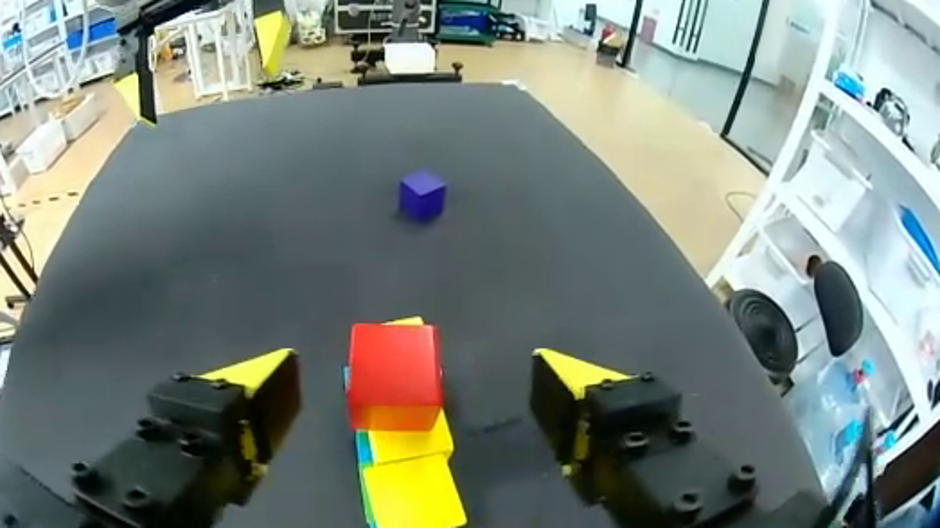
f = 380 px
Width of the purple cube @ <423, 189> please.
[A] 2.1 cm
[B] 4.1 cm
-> B
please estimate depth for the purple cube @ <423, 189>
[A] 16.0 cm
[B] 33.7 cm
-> B
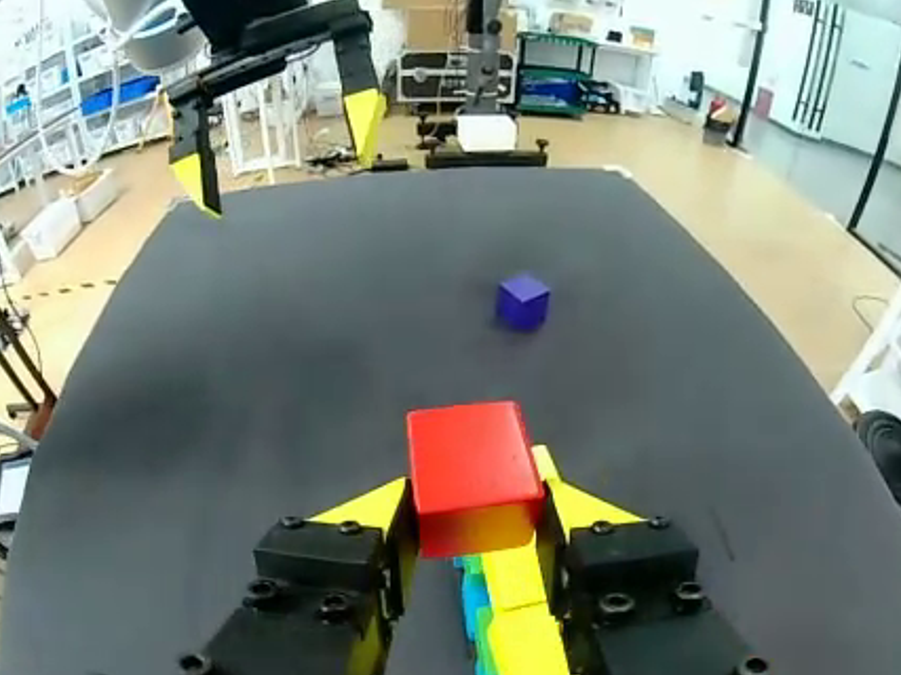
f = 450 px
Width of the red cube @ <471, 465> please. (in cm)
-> 2.8 cm.
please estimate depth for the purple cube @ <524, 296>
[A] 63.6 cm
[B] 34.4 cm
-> B
